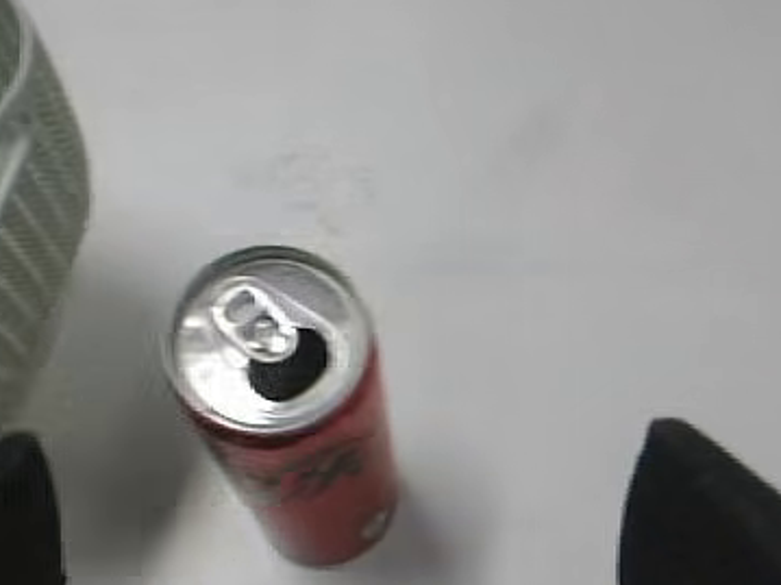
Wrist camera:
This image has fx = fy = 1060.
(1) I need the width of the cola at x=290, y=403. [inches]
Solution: 2.0
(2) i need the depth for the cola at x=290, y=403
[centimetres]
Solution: 26.4
